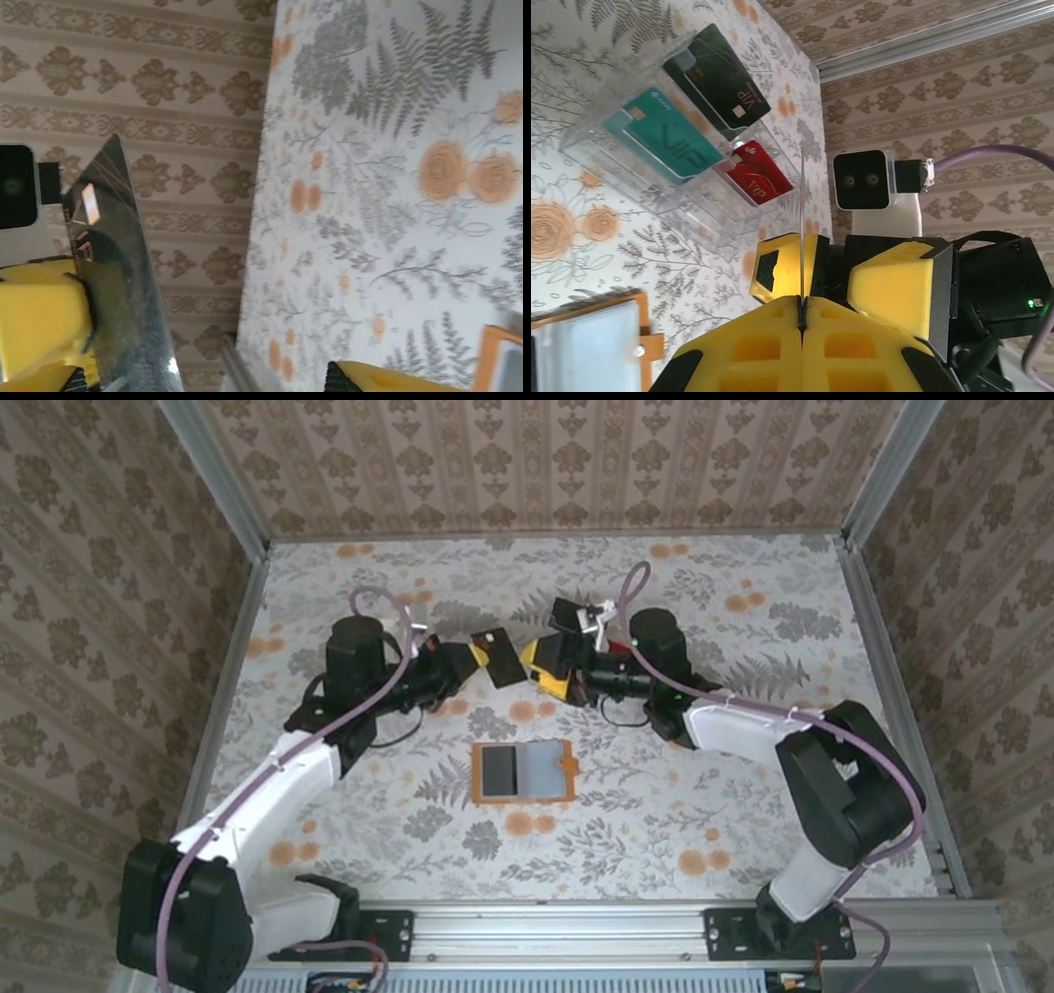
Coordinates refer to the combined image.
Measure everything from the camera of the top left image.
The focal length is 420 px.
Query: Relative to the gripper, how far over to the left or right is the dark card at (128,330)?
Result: Should be 2.1 centimetres left.
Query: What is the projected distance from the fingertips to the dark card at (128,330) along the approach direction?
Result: It's 2.5 centimetres.
